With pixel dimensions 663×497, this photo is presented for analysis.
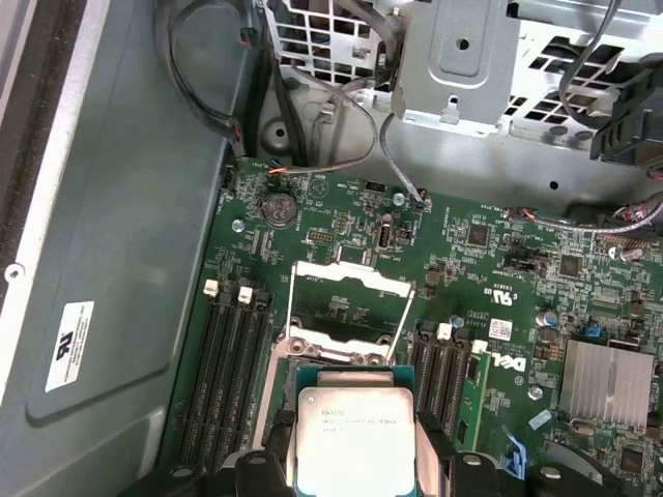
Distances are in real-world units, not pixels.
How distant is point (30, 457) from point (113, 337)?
5.0 centimetres

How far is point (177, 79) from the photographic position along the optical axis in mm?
169

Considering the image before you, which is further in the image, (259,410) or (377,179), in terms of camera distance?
(377,179)

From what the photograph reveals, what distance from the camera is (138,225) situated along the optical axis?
0.568 ft

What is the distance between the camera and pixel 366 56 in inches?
9.20

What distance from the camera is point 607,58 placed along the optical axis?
0.20 metres

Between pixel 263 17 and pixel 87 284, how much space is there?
171mm

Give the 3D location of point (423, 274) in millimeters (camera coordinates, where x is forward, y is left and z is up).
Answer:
(251, -56, -13)

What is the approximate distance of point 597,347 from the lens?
0.23 metres

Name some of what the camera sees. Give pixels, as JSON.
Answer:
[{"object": "cpu cover", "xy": [350, 271]}]

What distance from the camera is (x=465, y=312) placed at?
0.812 feet

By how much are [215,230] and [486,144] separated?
18.7 centimetres

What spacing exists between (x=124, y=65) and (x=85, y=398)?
12.6 centimetres

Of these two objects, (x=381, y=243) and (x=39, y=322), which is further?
(x=381, y=243)

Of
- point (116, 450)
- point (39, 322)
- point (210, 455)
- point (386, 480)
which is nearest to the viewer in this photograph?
point (39, 322)

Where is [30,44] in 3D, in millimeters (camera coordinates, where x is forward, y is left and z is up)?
(108, 80, 56)

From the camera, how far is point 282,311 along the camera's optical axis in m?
0.25

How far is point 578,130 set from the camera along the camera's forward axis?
267 mm
